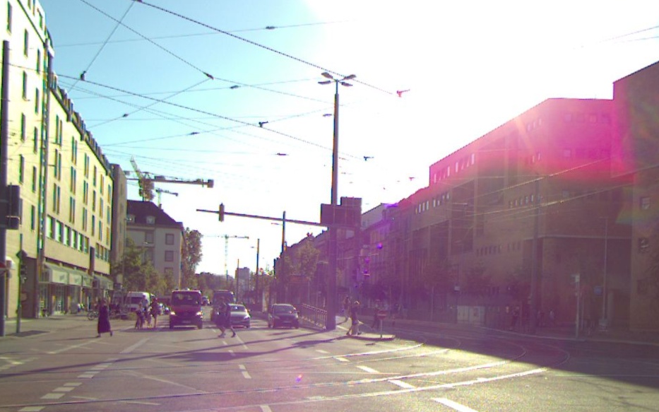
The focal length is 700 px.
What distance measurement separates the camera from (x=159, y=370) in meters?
15.0

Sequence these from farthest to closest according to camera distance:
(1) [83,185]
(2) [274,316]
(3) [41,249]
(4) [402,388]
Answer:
(1) [83,185] > (3) [41,249] > (2) [274,316] > (4) [402,388]

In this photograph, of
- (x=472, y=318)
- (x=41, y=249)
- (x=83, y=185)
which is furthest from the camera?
(x=83, y=185)

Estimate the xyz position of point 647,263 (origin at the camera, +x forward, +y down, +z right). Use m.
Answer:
(45.91, 3.68, 21.31)

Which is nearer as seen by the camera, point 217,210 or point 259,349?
point 259,349

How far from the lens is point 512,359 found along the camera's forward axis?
20.2 meters

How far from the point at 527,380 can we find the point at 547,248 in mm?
54854

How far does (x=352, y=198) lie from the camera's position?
36.6 metres

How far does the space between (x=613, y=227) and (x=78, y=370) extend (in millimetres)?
61129

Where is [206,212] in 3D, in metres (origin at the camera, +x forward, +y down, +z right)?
(34.87, 0.35, -6.05)

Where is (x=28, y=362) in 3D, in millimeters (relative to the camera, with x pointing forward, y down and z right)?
(16534, 3601, -7199)

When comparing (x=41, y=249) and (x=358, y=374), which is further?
(x=41, y=249)

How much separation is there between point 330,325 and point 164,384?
2846cm

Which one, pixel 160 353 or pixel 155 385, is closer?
pixel 155 385

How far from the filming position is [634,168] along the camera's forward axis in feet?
191

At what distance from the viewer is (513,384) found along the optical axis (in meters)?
13.8

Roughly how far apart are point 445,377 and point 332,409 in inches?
214

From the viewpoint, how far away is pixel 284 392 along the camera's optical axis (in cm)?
1177

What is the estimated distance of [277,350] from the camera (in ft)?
73.6

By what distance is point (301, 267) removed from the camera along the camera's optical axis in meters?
56.3

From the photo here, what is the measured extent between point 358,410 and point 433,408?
124cm

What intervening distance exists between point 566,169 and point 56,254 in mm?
47739

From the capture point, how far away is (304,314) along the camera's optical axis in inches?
1883
